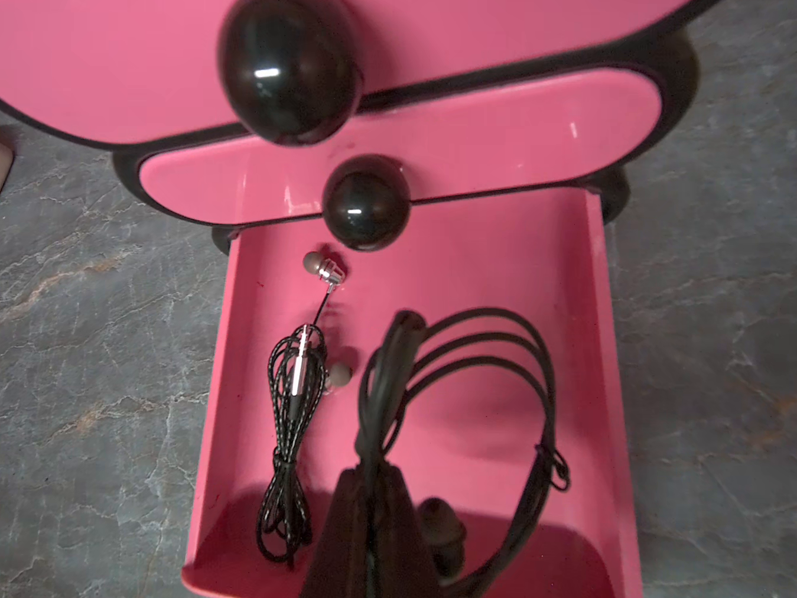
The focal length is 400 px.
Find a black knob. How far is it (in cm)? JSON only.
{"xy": [285, 59], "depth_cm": 7.5}
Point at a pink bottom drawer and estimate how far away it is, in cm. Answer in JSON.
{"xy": [513, 251], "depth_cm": 19.8}
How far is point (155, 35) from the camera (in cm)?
9.4
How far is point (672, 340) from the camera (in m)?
0.181
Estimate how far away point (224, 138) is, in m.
0.131
